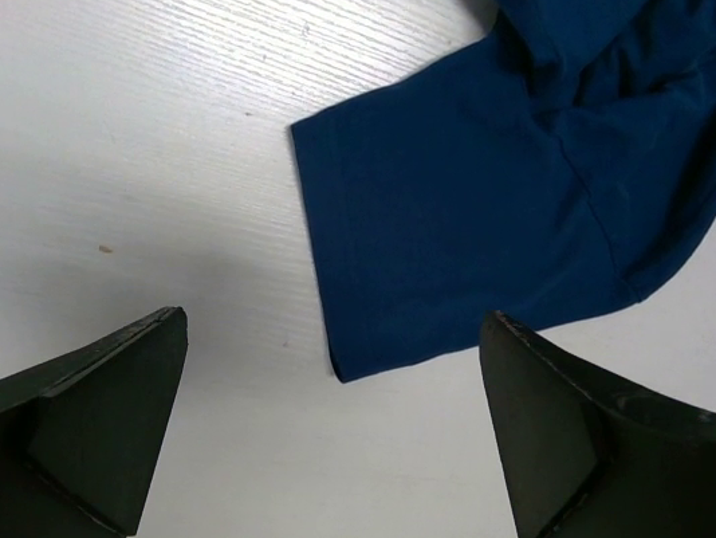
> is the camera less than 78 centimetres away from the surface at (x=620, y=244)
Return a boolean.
True
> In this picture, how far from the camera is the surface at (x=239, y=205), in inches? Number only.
11.1
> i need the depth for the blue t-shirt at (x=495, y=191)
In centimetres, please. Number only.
31.4
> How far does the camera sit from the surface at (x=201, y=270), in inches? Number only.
11.2
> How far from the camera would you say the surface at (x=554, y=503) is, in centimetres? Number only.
9.5
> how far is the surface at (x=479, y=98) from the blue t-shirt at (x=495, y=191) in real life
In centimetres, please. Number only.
5.6
